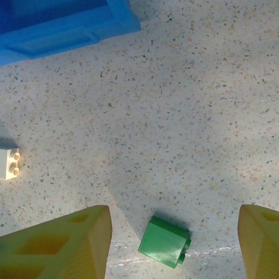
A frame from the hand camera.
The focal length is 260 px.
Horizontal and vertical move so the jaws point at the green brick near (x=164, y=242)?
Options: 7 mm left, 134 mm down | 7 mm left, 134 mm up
7 mm left, 134 mm down
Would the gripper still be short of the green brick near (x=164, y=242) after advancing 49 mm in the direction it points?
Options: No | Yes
Yes
